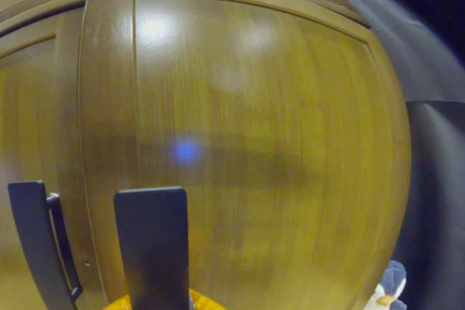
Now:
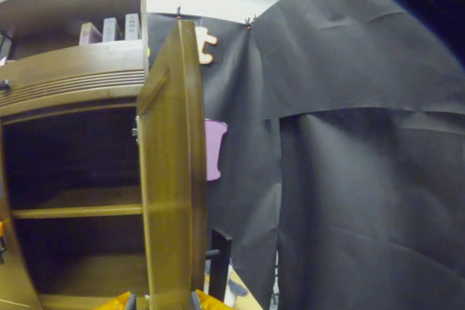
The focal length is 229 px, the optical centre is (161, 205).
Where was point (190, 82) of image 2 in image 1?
moved
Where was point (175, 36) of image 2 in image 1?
moved
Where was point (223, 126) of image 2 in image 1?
hidden
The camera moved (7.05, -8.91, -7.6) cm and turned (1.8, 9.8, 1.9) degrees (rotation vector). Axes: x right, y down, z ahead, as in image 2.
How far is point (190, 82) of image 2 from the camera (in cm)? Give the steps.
Same point in image 1: it moved, so can't triangulate
Estimated depth: about 11.9 cm
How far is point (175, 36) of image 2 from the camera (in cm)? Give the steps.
Same point in image 1: it moved, so can't triangulate
Estimated depth: about 12.1 cm
